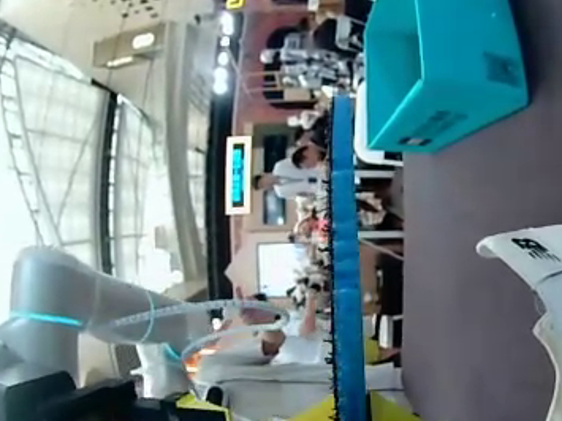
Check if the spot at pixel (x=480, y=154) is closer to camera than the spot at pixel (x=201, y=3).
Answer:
yep
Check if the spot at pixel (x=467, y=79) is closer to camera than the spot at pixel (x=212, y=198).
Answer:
yep
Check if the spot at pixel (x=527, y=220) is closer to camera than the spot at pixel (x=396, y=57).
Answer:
yep
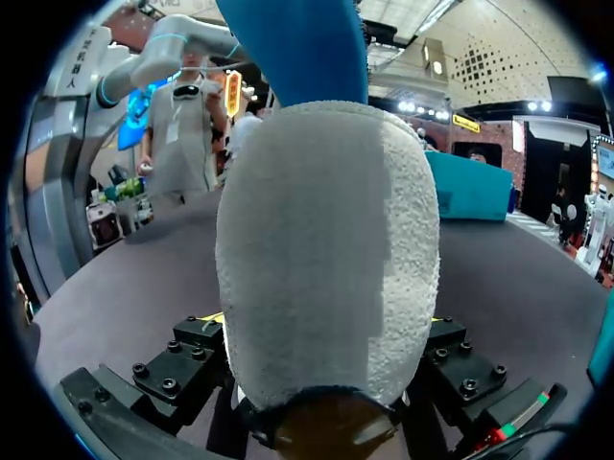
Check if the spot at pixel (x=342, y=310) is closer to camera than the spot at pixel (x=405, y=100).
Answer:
yep
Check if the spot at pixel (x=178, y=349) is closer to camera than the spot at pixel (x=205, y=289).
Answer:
yep
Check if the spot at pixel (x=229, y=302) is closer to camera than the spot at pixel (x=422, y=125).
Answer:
yep
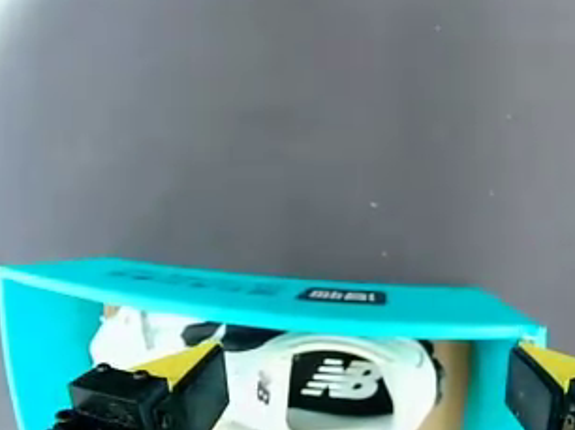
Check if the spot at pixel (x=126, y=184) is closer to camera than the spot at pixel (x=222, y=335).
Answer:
nope
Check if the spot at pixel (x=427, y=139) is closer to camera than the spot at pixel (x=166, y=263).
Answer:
yep
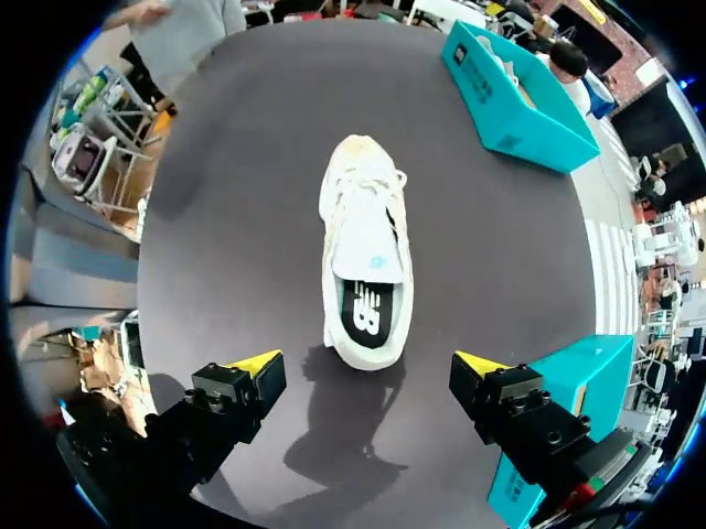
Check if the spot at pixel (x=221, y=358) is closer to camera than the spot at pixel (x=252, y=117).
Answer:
yep
